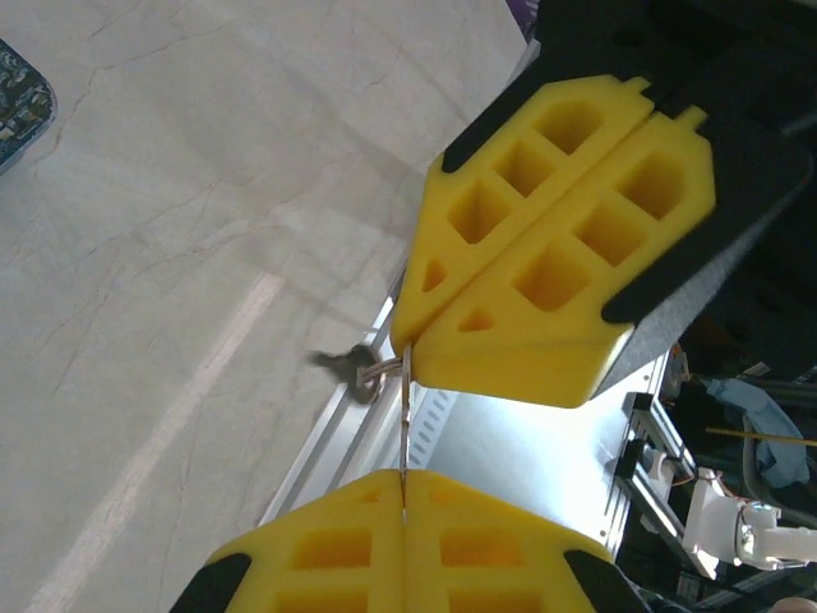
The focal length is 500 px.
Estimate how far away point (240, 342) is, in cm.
33.5
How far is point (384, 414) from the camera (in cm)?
42.3
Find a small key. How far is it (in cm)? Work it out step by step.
Position in the image: (347, 364)
Edges: (339, 381), (370, 347)
Span in the image = sqrt((370 - 339)**2 + (381 - 347)**2) = 46 px
Actual span ~ 3.8 cm
Distance from the camera = focal length * actual span / span in the image = 500 * 3.8 / 46 = 41.3 cm
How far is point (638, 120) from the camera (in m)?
0.09
